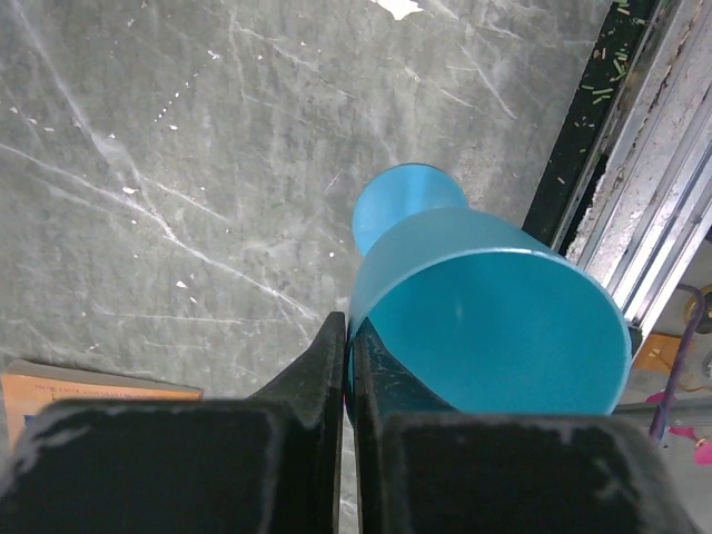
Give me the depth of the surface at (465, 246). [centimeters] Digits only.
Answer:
11.8
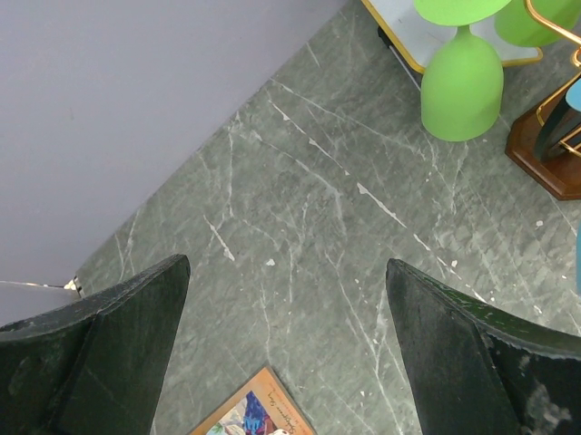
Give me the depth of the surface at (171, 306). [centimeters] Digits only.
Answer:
12.8
